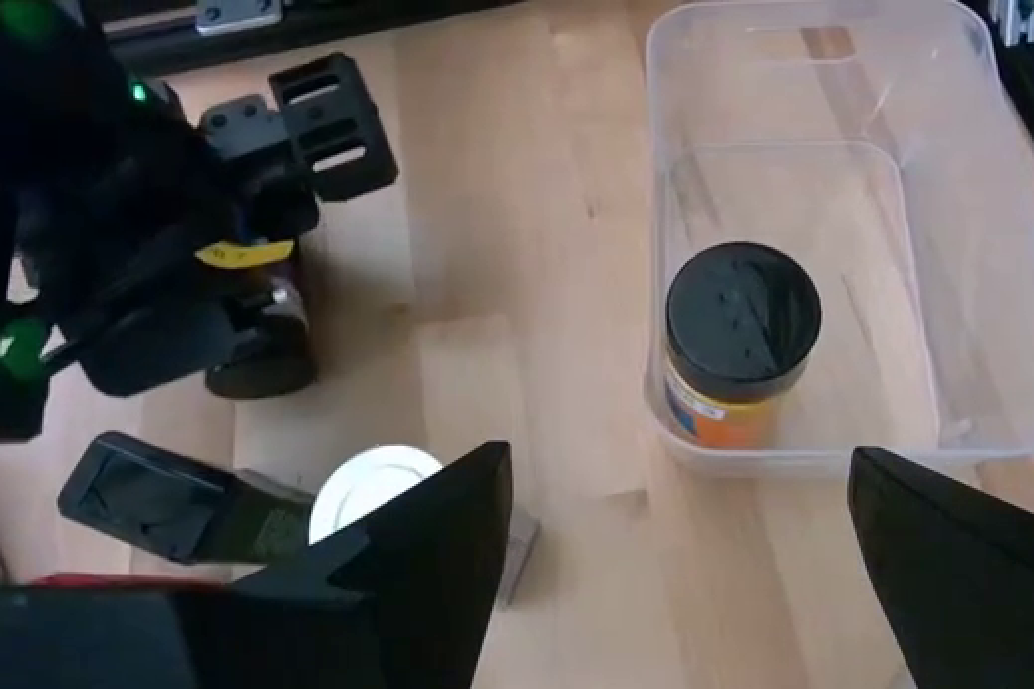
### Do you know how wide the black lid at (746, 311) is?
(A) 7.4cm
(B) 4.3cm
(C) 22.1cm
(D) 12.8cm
(B)

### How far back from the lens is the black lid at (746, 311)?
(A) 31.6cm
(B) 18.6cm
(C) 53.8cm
(B)

